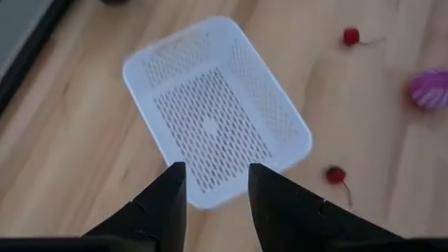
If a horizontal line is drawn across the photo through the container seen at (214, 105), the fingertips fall below it.
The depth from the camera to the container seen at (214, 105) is 0.414 m.
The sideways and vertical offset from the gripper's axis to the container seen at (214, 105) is 0.021 m right and 0.057 m down.
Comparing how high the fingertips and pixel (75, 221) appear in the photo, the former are higher.
